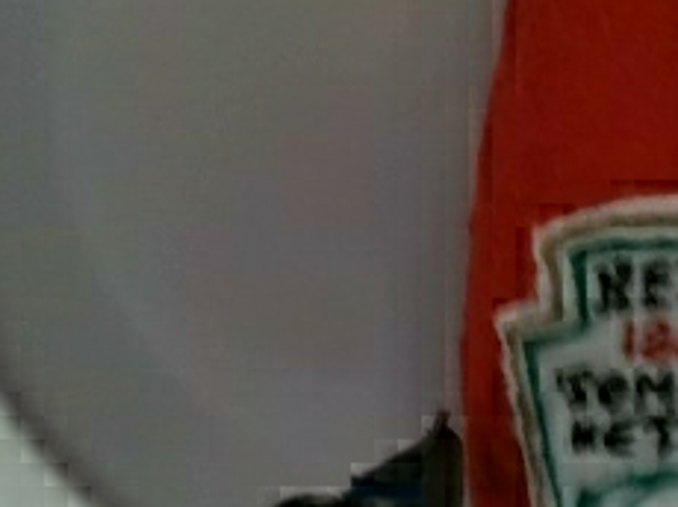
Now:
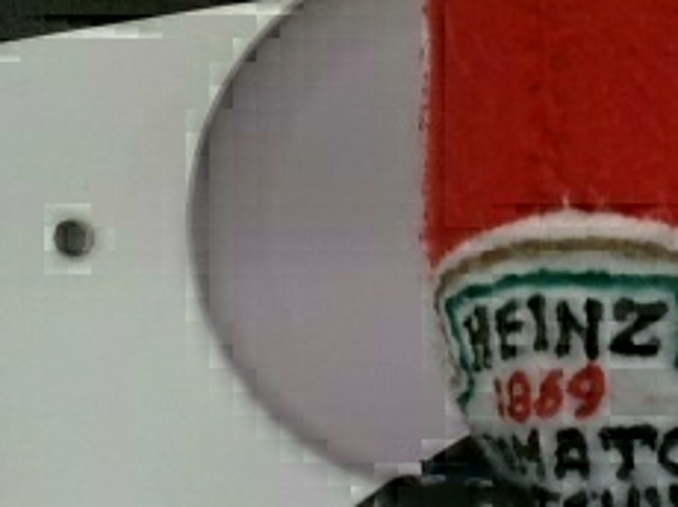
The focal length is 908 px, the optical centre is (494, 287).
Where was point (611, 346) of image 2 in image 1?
moved
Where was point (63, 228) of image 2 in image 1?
out of view
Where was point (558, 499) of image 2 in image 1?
moved
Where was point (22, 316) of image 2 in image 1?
out of view
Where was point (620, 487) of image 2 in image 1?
moved
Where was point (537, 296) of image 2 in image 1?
moved
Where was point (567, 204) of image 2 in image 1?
moved
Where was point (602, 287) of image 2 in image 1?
moved
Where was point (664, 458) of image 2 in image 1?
moved
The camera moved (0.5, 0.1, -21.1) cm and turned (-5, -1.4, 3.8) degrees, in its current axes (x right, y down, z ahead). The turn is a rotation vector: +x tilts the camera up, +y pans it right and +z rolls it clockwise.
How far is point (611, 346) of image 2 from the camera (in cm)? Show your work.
In image 1: it moved, so can't triangulate
Depth by eye: about 12.8 cm
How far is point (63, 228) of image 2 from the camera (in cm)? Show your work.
In image 1: out of view, so can't triangulate
Depth by eye: about 40.2 cm
